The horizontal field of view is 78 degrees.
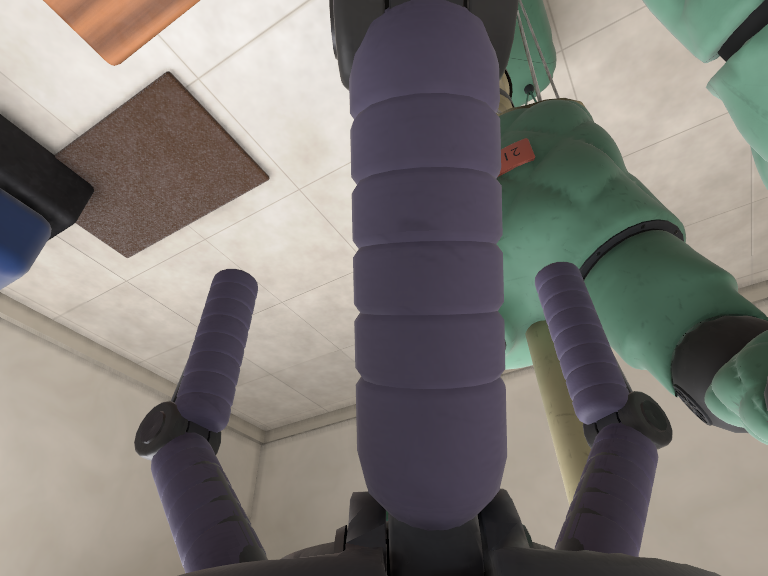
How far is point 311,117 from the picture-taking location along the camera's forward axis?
159.8 cm

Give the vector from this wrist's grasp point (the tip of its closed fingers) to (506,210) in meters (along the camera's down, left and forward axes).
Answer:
(-0.073, -0.149, 0.465)

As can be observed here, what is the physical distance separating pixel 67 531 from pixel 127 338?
91.9 centimetres

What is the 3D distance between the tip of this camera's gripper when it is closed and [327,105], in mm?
1560

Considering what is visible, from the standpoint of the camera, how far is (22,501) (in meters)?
2.064

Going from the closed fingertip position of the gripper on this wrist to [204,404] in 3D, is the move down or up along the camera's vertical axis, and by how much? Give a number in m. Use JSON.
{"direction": "down", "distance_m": 0.051}

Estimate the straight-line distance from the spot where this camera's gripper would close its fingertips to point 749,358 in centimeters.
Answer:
38.7

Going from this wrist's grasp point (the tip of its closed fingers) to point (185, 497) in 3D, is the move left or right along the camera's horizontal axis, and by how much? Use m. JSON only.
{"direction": "left", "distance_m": 0.044}

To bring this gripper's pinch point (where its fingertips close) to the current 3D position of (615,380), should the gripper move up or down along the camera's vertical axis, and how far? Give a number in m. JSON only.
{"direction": "down", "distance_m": 0.046}

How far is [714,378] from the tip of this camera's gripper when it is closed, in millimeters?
415

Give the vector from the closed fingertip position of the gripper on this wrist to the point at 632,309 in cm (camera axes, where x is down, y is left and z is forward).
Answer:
(4.6, -26.8, 39.4)

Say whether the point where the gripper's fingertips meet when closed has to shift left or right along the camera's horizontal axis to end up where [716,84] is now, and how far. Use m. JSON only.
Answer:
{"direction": "right", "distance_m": 0.106}

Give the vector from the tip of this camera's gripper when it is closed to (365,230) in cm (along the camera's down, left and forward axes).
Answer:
(1.8, 0.5, -8.8)

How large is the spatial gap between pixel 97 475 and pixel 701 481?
9.110 feet

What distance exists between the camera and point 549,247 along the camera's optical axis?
57.7cm

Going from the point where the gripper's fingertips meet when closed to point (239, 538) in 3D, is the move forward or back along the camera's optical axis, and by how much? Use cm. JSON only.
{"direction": "back", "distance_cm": 3.9}

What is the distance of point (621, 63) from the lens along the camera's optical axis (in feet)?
4.861

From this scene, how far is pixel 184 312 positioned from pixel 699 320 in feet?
7.563

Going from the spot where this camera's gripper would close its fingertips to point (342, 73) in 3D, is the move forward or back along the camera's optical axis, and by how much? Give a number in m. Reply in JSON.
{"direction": "back", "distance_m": 0.084}

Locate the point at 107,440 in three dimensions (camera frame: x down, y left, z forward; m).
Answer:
(0.790, 1.432, 2.477)
